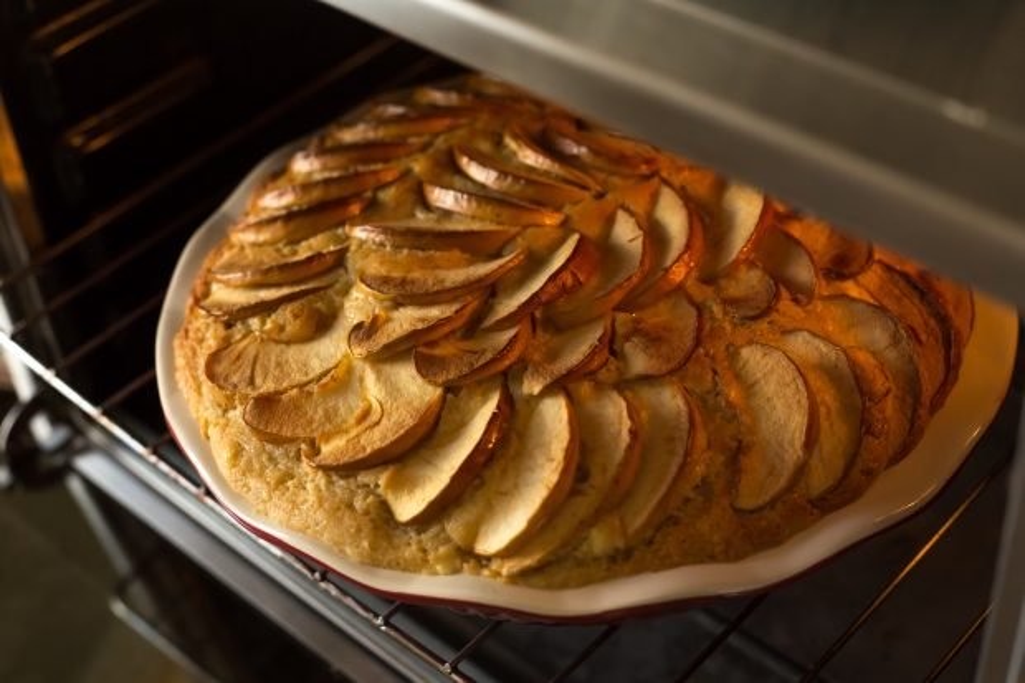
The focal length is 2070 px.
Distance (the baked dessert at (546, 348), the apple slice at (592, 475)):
2 in
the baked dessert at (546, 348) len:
10 in
